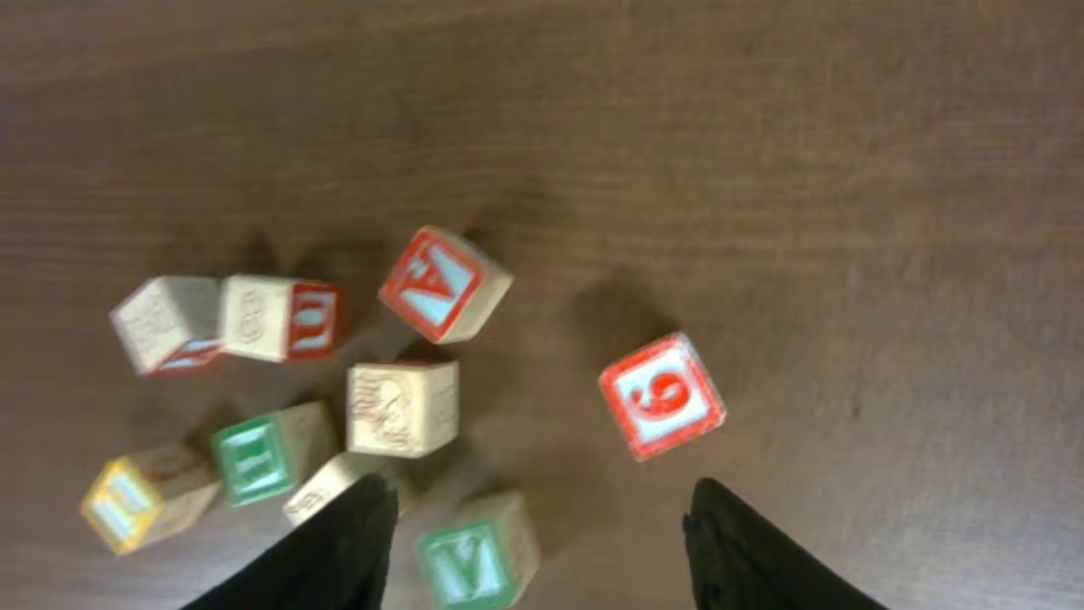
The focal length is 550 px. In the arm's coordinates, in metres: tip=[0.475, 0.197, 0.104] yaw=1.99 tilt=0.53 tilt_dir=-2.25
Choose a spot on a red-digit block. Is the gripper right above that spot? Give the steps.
Red-digit block: pixel (668, 407)
Where the gripper would land: (616, 408)
Offset right in the picture ≈ 0.019 m
Offset up in the picture ≈ 0.006 m
Picture right, in the arm's axes = (cos(yaw), sin(yaw)) = (cos(1.99), sin(1.99)) = (-0.407, 0.913)
Picture up, in the arm's axes = (-sin(yaw), cos(yaw)) = (-0.913, -0.407)
Move = offset right × picture right + offset up × picture up = 0.019 × (-0.407, 0.913) + 0.006 × (-0.913, -0.407) = (-0.013, 0.015) m
New position = tip + move = (0.475, 0.197) + (-0.013, 0.015) = (0.462, 0.212) m
Length of the move = √((-0.013)² + 0.015²) = 0.01985 m
Lined up (within 0.02 m)? 0.01985 < 0.02, so yes
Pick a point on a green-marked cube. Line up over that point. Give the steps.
Green-marked cube: pixel (480, 556)
Where the gripper would land: (616, 408)
Offset right in the picture ≈ -0.043 m
Offset up in the picture ≈ -0.048 m
Picture right, in the arm's axes = (cos(yaw), sin(yaw)) = (cos(1.99), sin(1.99)) = (-0.407, 0.913)
Picture up, in the arm's axes = (-sin(yaw), cos(yaw)) = (-0.913, -0.407)
Move = offset right × picture right + offset up × picture up = -0.043 × (-0.407, 0.913) + (-0.048) × (-0.913, -0.407) = (0.061, -0.020) m
New position = tip + move = (0.475, 0.197) + (0.061, -0.020) = (0.536, 0.177) m
Length of the move = √(0.061² + (-0.020)²) = 0.064 m
Already lined up (within 0.02 m)? 0.064 ≥ 0.02, so no
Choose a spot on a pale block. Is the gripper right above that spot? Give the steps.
Pale block: pixel (400, 395)
Where the gripper would land: (616, 408)
Offset right in the picture ≈ -0.073 m
Offset up in the picture ≈ 0.005 m
Picture right, in the arm's axes = (cos(yaw), sin(yaw)) = (cos(1.99), sin(1.99)) = (-0.407, 0.913)
Picture up, in the arm's axes = (-sin(yaw), cos(yaw)) = (-0.913, -0.407)
Move = offset right × picture right + offset up × picture up = -0.073 × (-0.407, 0.913) + 0.005 × (-0.913, -0.407) = (0.025, -0.069) m
New position = tip + move = (0.475, 0.197) + (0.025, -0.069) = (0.500, 0.128) m
Length of the move = √(0.025² + (-0.069)²) = 0.073 m
Lined up (within 0.02 m)? 0.073 ≥ 0.02, so no
